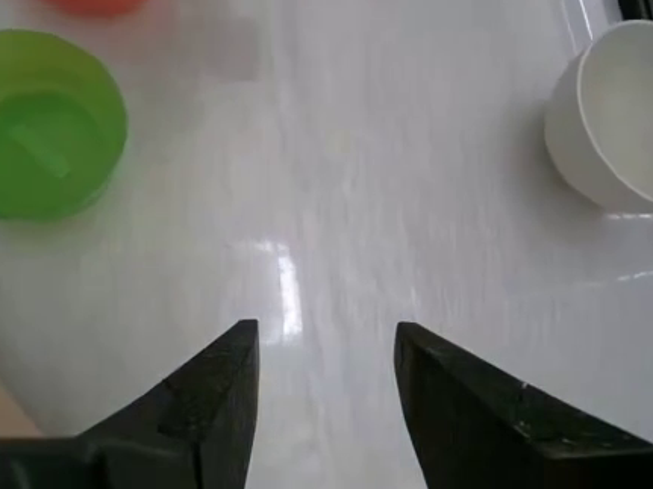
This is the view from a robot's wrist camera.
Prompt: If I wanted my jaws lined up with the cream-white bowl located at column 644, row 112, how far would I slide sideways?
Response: Maybe 0.297 m to the right.

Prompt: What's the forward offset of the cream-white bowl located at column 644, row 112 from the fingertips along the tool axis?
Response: Approx. 0.332 m.

